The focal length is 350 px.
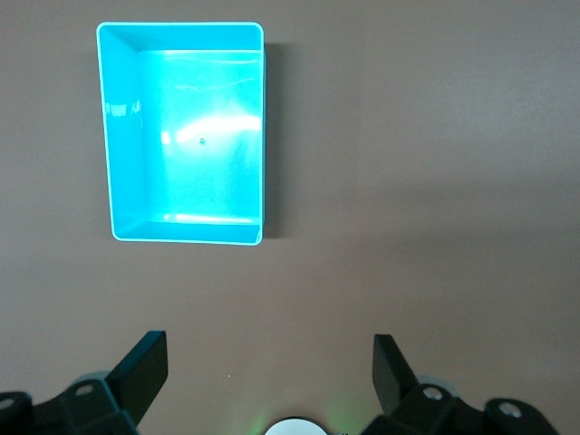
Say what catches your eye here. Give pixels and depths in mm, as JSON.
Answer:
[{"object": "bin", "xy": [123, 136], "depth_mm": 575}]

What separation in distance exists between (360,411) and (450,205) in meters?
0.446

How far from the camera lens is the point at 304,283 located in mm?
659

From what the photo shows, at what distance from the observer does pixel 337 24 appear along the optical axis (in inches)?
22.56

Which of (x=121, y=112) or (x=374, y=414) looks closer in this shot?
(x=121, y=112)

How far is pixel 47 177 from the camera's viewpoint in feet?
2.111

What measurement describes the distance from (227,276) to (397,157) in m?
0.378

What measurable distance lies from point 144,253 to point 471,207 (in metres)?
0.605

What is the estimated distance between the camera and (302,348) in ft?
2.244

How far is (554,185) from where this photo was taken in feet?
1.984

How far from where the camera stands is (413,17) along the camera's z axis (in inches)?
22.26

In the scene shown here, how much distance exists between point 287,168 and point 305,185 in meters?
0.044

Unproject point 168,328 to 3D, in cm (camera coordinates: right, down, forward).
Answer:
(-24.6, 21.1, 69.0)

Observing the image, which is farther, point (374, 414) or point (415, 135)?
point (374, 414)

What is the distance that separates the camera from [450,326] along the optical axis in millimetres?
661

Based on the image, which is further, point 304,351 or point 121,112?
point 304,351

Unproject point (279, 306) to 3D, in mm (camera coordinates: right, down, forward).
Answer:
(-25, 163, 670)

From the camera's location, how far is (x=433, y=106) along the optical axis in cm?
59.0
